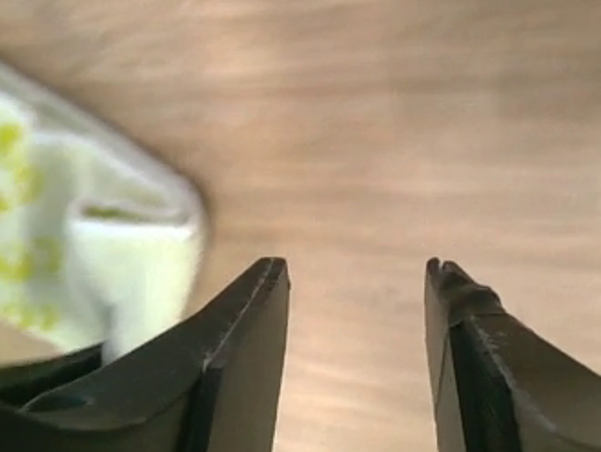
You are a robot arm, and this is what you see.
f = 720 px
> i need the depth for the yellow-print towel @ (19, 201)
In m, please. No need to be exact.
The depth is 0.27m.
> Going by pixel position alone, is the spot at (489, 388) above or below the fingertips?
The spot at (489, 388) appears below the fingertips in the frame.
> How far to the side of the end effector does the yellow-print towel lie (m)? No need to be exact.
Maybe 0.13m left.
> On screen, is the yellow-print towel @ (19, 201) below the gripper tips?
No.
